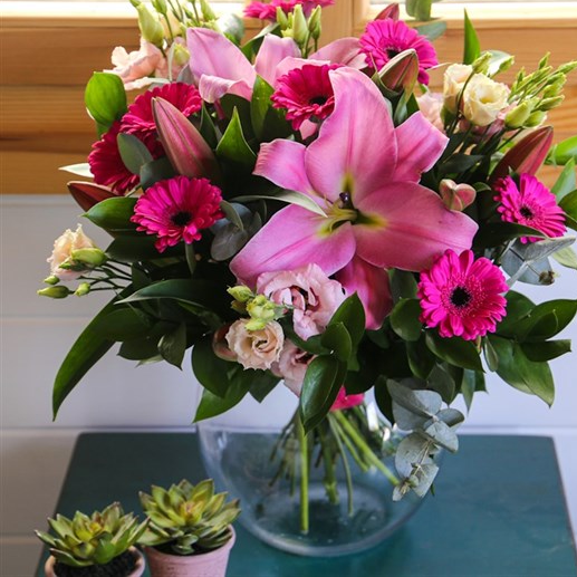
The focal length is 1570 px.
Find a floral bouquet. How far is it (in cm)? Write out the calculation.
Pixel: (325, 220)
Opposite edges: (93, 148), (575, 305)
Apparent size = √((575 − 93)² + (305 − 148)²) = 507 px
Physical size ≈ 41.0 cm
Depth = focal length × physical size / apparent size = 1570 × 41.0 / 507 = 127.0 cm
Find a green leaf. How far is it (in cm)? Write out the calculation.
Pixel: (83, 356)
Opposite edges: (54, 419), (126, 288)
Apparent size = √((126 − 54)² + (419 − 288)²) = 149 px
Physical size ≈ 12.7 cm
Depth = focal length × physical size / apparent size = 1570 × 12.7 / 149 = 133.8 cm
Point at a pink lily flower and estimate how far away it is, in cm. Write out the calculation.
Pixel: (357, 199)
Opposite edges: (321, 268), (415, 114)
Apparent size = √((415 − 321)² + (268 − 114)²) = 180 px
Physical size ≈ 14.4 cm
Depth = focal length × physical size / apparent size = 1570 × 14.4 / 180 = 125.6 cm
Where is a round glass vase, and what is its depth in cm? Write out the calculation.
Pixel: (282, 496)
Opposite edges: (202, 455), (394, 531)
Apparent size = √((394 − 202)² + (531 − 455)²) = 206 px
Physical size ≈ 20.3 cm
Depth = focal length × physical size / apparent size = 1570 × 20.3 / 206 = 154.7 cm
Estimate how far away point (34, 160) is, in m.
1.73
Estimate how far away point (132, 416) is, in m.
1.85
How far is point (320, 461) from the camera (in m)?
1.53
